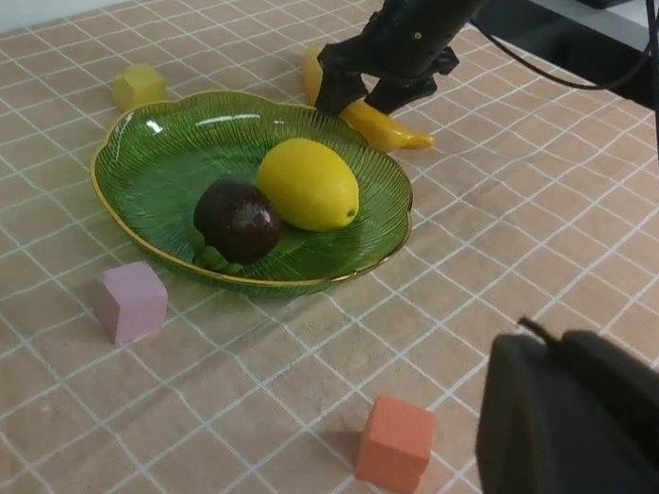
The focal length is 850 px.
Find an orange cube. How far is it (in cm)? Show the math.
Position in the image: (398, 432)
Edge pixels: (363, 434), (429, 457)
Size in the image = √((429 − 363)² + (457 − 434)²) = 70 px
Real size ≈ 3.8 cm
Distance from the camera = focal length × real size ÷ size in the image = 850 × 3.8 ÷ 70 = 46.1 cm
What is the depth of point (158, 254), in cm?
58.3
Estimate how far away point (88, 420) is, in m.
0.511
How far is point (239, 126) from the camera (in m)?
0.746
